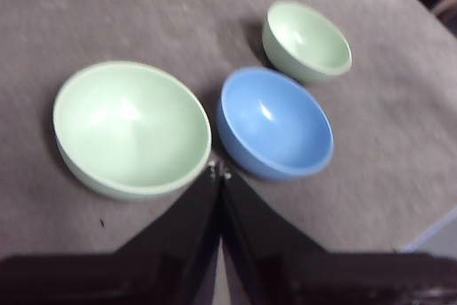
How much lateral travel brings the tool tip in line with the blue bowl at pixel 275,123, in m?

Should be 0.07 meters to the right.

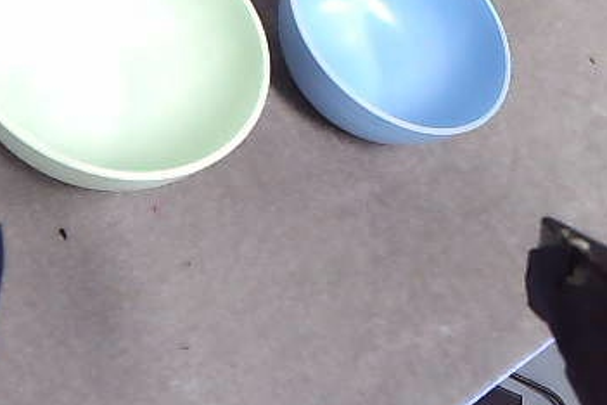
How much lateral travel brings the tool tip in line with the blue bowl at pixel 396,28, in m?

Should be 0.08 meters to the right.

